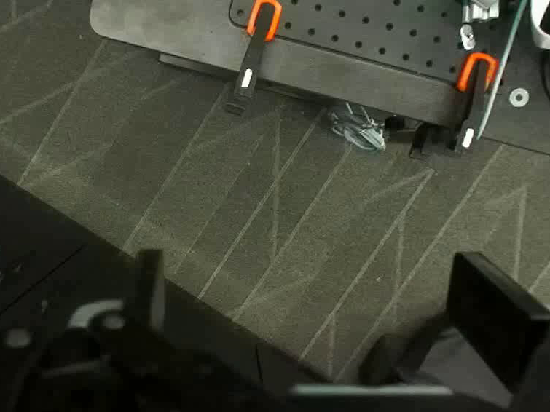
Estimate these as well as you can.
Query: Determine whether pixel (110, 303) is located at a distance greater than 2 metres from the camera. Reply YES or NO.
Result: NO
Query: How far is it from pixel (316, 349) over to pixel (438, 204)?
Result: Best guess: 0.47 metres.
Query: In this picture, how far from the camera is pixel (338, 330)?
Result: About 1.38 metres.
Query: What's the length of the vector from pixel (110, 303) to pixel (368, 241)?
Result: They're about 0.67 metres apart.
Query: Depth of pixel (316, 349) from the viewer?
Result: The camera is 1.38 metres from pixel (316, 349).
